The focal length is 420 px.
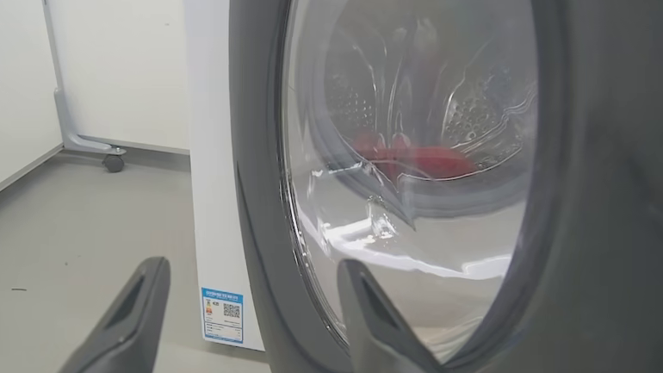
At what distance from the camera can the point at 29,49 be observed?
38.70 inches

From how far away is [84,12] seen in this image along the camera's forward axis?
102.4 cm

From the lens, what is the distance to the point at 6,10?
88.7 cm

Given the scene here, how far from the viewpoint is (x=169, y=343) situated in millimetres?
639

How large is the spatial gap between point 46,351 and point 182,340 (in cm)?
22.0

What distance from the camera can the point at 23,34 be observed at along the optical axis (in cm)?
95.5

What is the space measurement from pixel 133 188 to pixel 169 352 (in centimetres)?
63.1

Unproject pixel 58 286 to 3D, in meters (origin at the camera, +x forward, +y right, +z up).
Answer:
(0.724, -0.526, -0.192)

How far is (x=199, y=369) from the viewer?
1.981ft

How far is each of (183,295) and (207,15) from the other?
52.3cm

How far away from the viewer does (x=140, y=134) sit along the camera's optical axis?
117.5cm

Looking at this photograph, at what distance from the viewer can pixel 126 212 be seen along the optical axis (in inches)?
39.08

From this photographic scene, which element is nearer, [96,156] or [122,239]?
[122,239]

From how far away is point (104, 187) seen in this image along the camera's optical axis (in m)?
1.096

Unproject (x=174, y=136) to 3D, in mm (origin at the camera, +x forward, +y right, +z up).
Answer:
(1171, -449, 144)

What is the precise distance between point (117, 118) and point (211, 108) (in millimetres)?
859

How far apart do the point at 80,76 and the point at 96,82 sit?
1.84 inches

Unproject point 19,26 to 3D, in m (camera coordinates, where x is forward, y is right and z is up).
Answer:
(0.935, -0.751, 0.396)

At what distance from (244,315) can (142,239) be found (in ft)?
1.447
